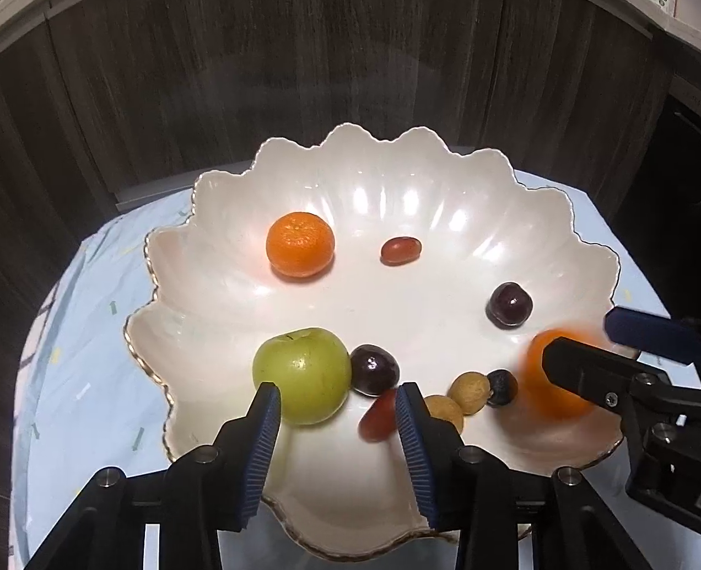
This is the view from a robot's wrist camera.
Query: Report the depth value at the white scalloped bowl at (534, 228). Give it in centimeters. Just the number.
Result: 22.2
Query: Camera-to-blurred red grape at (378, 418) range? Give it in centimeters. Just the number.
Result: 15.5
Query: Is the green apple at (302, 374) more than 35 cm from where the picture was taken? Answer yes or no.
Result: No
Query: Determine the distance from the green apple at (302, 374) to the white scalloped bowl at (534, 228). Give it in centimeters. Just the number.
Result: 19.4
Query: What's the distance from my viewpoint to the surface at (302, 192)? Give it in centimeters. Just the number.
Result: 24.8
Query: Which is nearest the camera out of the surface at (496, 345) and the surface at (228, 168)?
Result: surface at (496, 345)
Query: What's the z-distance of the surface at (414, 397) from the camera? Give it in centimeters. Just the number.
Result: 10.8
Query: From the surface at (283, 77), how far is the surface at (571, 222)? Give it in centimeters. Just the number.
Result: 35.8
